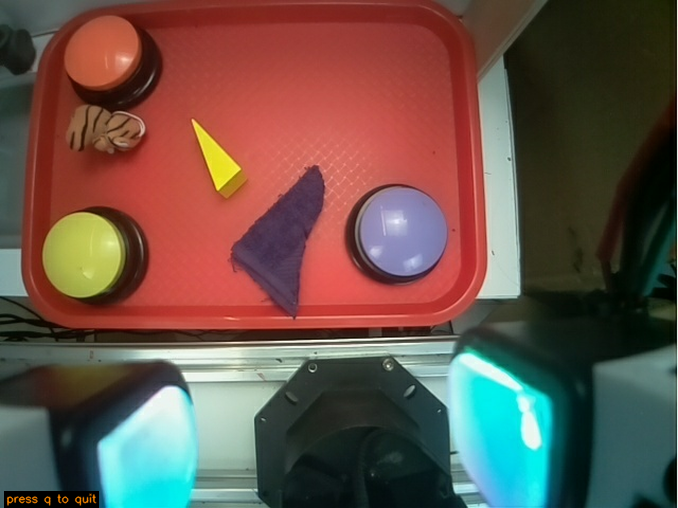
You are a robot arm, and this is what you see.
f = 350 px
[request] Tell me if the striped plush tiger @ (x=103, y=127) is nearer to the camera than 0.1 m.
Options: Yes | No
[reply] No
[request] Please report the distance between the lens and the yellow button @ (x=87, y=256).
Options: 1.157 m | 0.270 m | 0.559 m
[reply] 0.270 m
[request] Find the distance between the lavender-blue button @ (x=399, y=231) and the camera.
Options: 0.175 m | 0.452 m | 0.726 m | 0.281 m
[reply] 0.281 m
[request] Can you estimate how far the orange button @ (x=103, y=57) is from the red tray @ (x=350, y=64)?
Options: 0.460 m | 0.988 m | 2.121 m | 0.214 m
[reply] 0.214 m
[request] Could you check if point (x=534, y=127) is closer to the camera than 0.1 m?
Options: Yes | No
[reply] No
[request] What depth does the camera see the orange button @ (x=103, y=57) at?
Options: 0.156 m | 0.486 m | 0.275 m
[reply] 0.275 m
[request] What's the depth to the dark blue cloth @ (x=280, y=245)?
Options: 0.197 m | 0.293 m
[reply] 0.293 m
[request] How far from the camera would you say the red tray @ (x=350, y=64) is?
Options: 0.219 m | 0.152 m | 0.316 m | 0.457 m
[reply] 0.316 m
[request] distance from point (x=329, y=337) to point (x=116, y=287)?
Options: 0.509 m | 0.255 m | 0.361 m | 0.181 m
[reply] 0.181 m
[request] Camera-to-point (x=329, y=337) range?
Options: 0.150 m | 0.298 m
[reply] 0.298 m
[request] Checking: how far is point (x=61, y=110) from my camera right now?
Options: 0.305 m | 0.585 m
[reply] 0.305 m
